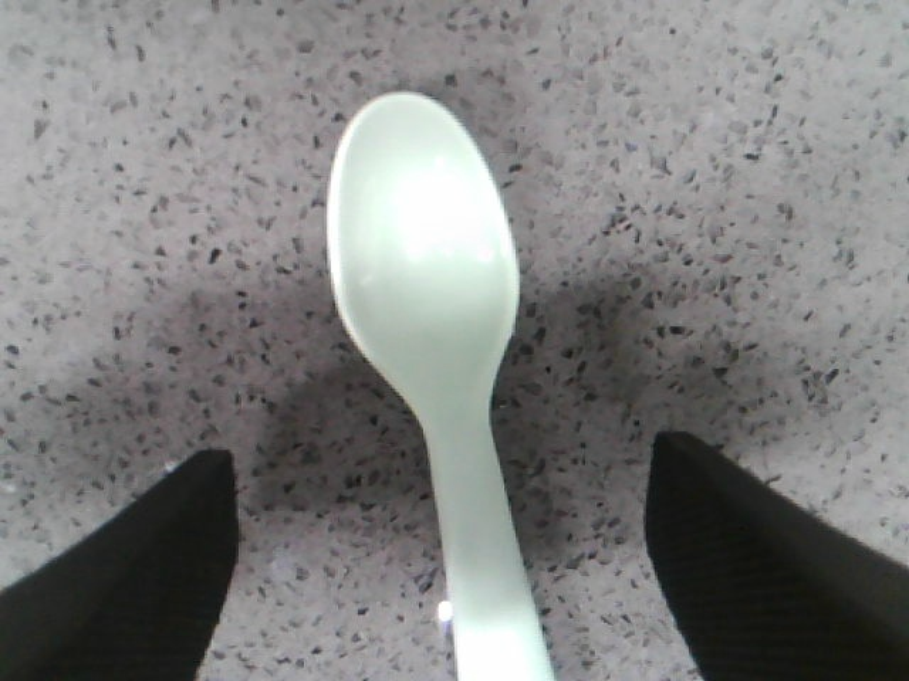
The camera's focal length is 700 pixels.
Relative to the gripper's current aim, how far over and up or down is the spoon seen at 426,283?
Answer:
0.2 cm to the left, 2.9 cm up.
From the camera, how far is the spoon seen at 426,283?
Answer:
Roughly 13.0 cm.
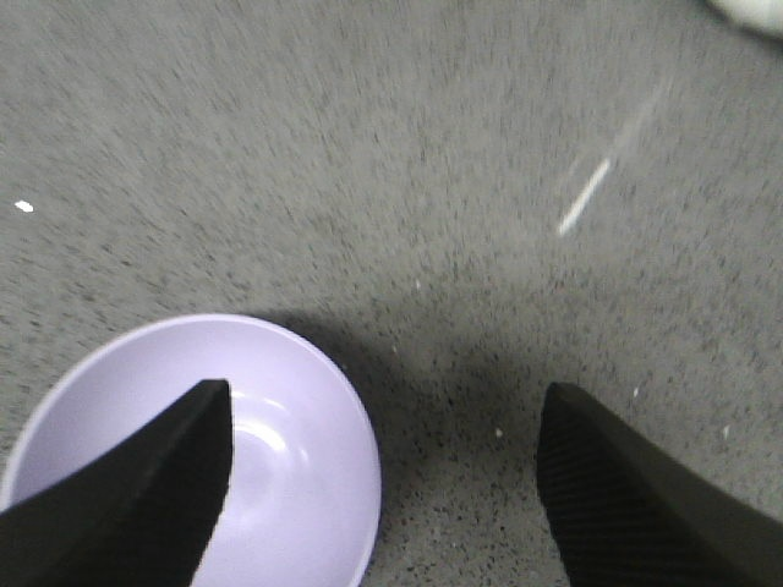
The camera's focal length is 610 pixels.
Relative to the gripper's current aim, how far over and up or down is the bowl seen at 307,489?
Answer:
3.5 cm to the left, 10.9 cm down.
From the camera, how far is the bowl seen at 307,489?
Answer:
Roughly 26.1 cm.
